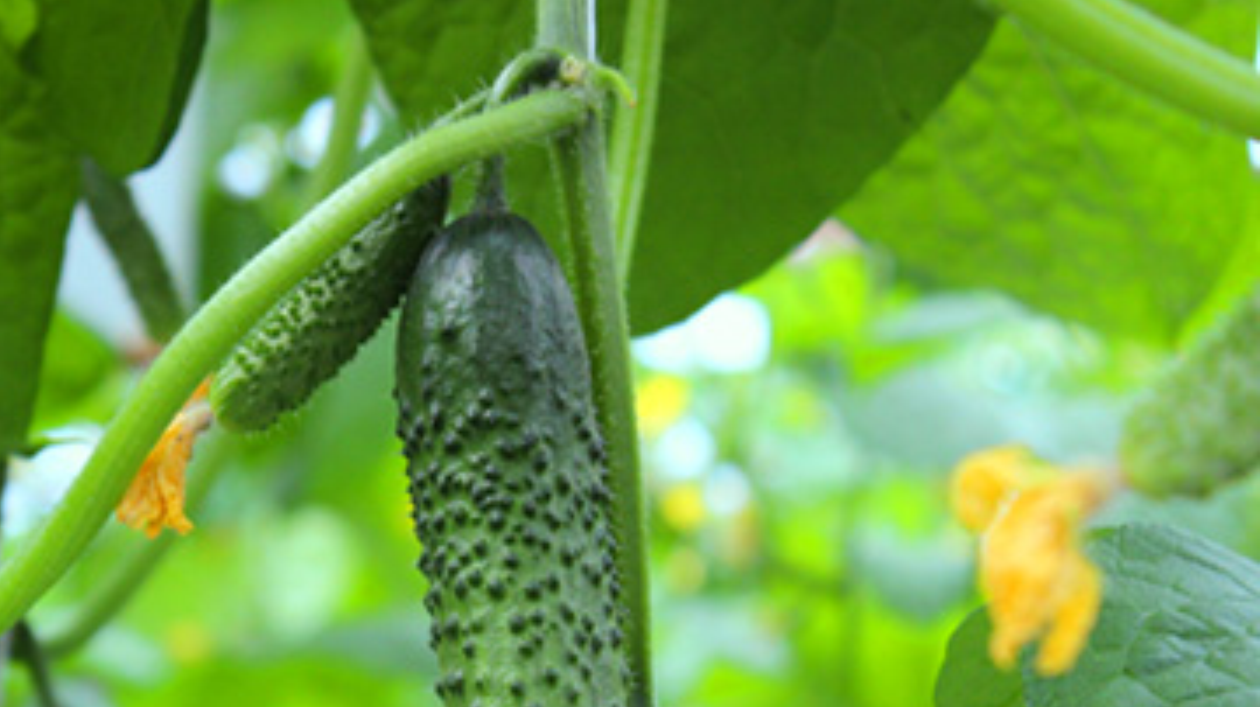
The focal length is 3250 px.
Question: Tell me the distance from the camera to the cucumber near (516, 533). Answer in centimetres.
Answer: 51.4 centimetres.

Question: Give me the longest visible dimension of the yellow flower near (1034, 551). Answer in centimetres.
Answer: 3.2 centimetres.

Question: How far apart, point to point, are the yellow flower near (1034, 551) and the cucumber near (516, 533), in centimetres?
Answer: 9.1 centimetres.

